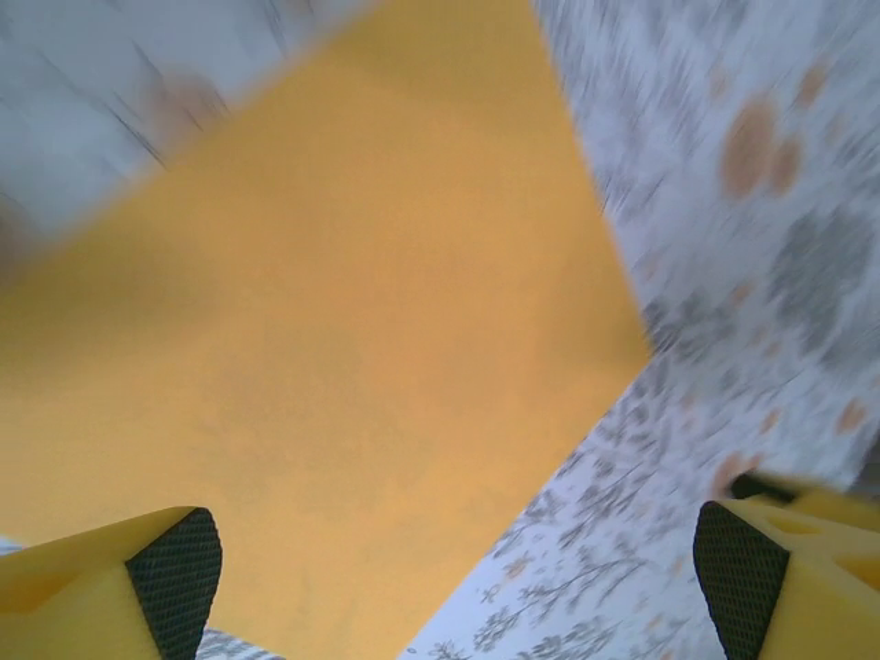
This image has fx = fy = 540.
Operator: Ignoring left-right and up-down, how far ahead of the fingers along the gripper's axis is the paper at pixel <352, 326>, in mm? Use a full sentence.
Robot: Along where the gripper points, the separation between its tips and the paper at pixel <352, 326> is 70 millimeters.
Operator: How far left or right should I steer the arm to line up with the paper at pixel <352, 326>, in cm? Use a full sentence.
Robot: Relative to the jaws, the side-to-side position of the paper at pixel <352, 326> is 2.9 centimeters left.
